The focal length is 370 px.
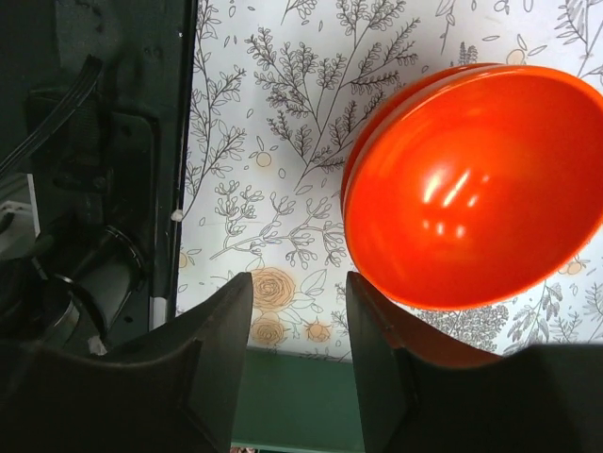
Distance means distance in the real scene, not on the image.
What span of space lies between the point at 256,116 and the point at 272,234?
0.077 meters

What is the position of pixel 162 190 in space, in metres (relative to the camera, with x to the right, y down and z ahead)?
(-0.087, -0.025, 0.230)

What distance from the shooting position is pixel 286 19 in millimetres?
186

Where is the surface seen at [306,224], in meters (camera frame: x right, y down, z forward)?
(0.003, -0.004, 0.244)

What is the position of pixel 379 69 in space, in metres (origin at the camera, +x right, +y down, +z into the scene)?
(0.042, -0.087, 0.199)

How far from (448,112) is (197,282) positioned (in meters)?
0.194

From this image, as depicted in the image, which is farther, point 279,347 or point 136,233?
point 279,347

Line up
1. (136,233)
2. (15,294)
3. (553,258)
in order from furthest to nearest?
(136,233) > (553,258) > (15,294)

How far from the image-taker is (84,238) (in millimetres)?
211

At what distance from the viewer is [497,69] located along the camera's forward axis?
0.418ft

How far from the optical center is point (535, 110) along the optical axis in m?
0.154

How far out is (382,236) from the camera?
18.6 cm

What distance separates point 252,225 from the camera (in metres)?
0.243

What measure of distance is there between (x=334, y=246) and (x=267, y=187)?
0.062 metres

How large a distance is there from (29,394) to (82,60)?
0.214 meters

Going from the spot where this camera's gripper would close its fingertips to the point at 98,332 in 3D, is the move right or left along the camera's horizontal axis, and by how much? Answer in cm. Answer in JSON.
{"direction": "left", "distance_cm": 9.5}

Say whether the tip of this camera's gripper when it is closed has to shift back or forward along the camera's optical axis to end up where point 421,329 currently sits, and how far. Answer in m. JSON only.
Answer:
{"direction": "back", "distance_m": 0.064}

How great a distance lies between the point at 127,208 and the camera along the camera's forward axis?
23.1 cm

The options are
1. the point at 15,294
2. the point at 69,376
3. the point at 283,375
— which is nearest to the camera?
the point at 69,376

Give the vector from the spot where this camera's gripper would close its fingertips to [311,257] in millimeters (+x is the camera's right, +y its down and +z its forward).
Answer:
(8, -1, 107)

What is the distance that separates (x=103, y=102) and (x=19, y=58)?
45mm

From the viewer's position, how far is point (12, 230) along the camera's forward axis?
0.246 metres

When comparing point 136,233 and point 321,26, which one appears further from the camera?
point 136,233

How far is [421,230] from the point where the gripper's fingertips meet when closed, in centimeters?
8.3

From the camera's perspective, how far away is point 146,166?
0.219 m

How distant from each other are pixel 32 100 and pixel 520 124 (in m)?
0.250

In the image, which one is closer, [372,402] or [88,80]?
[372,402]
